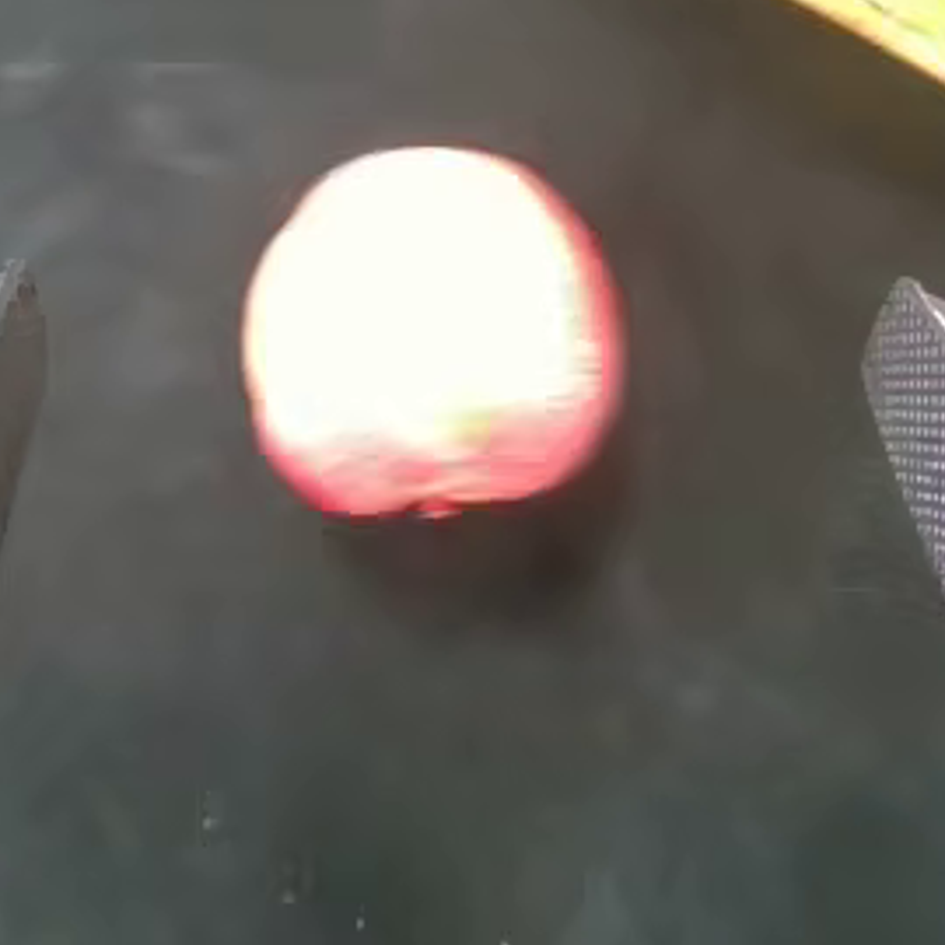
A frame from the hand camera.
The peach at (x=428, y=330) has a width of 2.8 inches.
